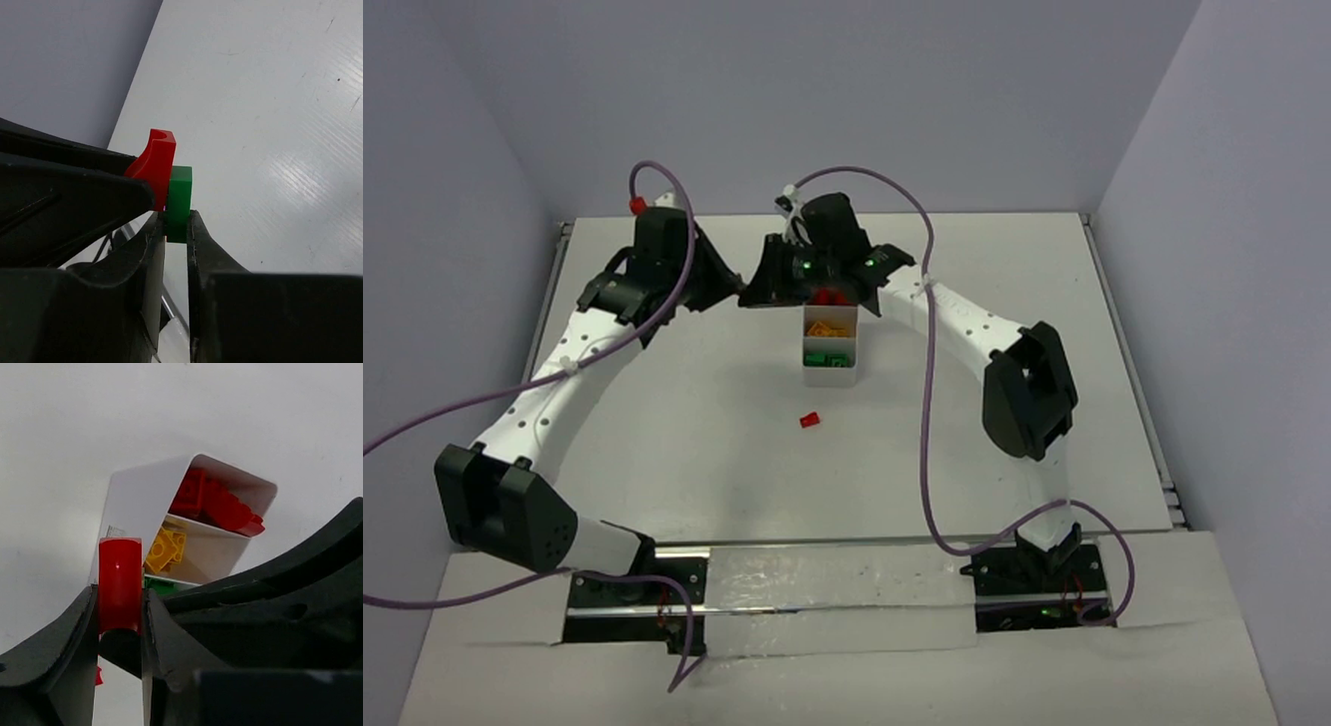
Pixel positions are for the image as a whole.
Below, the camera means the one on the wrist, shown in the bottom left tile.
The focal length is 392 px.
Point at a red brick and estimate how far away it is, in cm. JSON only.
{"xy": [120, 580], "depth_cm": 14.2}
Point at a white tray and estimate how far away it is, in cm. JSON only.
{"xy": [139, 505], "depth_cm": 33.4}
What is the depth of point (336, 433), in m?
0.572
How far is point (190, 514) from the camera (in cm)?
33.3
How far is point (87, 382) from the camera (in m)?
0.375
